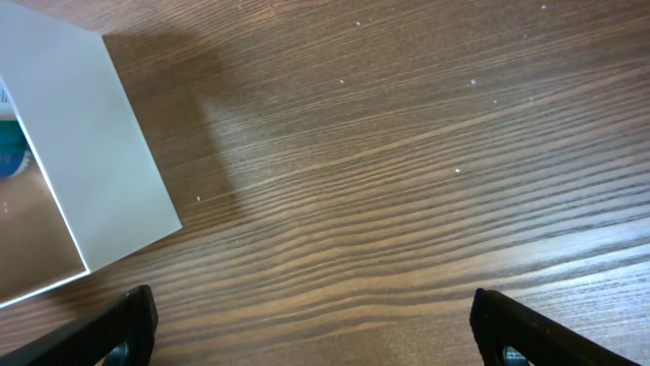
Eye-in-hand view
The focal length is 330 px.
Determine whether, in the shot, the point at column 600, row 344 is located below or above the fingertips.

Below.

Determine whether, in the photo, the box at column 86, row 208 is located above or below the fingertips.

Above.

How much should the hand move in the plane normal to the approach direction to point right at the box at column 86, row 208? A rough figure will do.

15 centimetres left, then 3 centimetres down.

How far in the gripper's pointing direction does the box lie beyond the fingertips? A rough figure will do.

11 centimetres.

